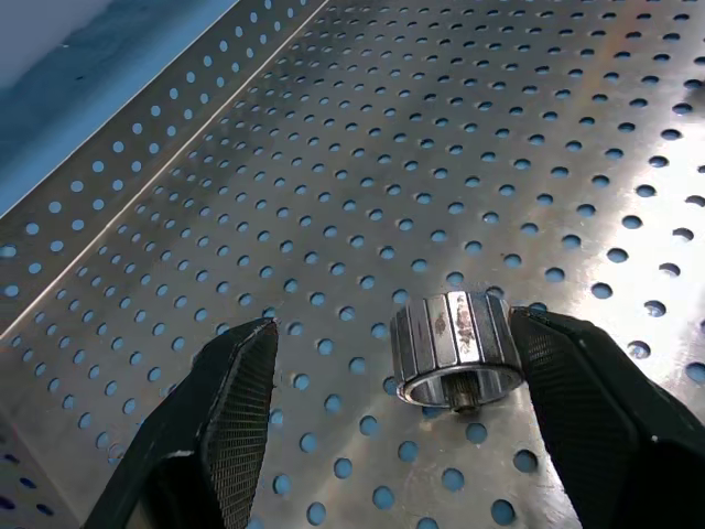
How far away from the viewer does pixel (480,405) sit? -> 14.7 centimeters
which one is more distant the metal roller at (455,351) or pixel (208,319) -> pixel (208,319)
